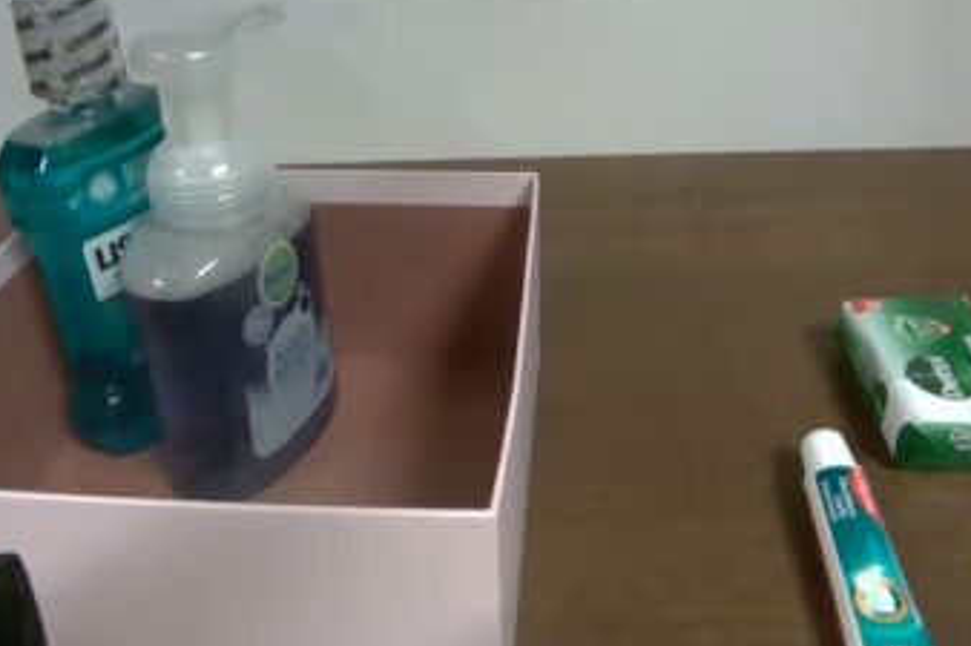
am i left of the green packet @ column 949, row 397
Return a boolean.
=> true
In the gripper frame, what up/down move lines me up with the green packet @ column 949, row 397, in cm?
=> 11.9 cm down
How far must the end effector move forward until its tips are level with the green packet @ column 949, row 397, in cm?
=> 22.5 cm
